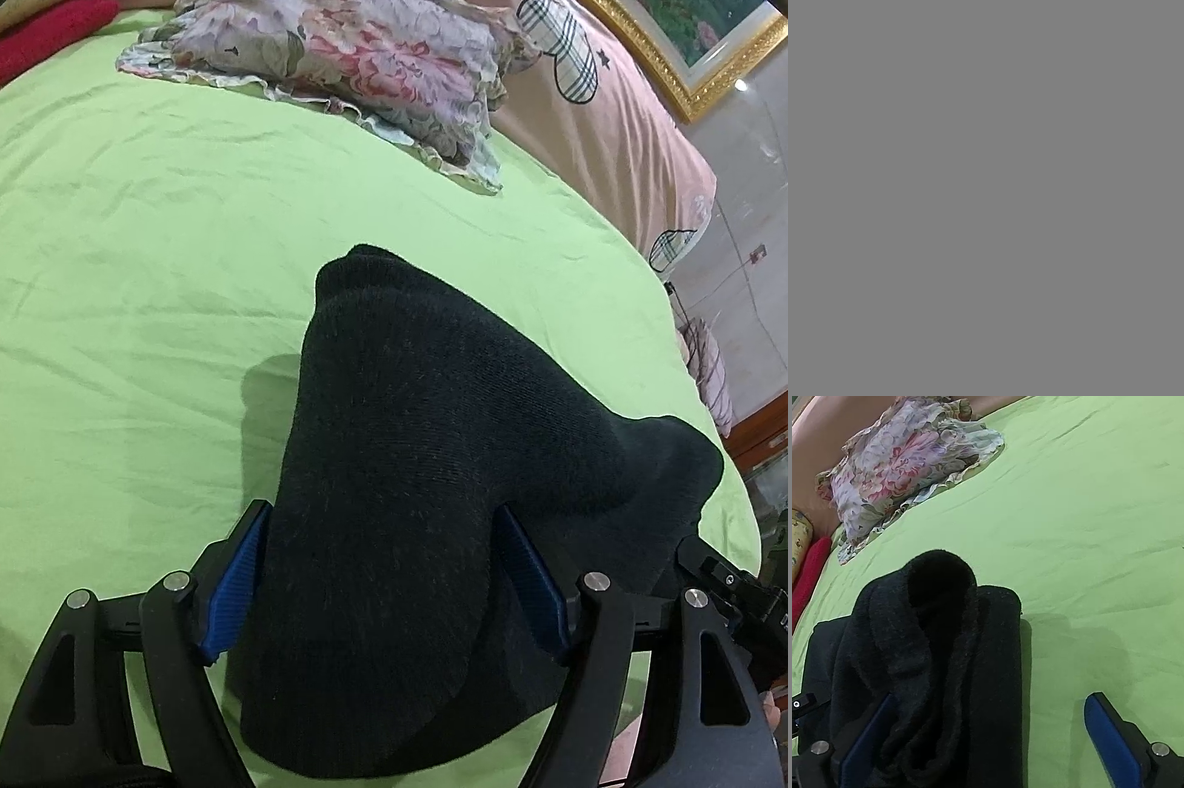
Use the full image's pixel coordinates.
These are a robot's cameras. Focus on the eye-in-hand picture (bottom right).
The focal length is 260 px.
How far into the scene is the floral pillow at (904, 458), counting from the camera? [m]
0.448 m

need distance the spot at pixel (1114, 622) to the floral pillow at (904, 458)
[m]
0.486 m

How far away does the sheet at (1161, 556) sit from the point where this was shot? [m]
0.135 m

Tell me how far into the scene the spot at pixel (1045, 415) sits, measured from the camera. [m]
0.395 m

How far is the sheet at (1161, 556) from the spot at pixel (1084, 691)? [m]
0.097 m

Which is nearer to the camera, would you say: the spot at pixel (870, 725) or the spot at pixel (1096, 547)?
the spot at pixel (870, 725)

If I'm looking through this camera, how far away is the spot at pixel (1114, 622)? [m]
0.130 m

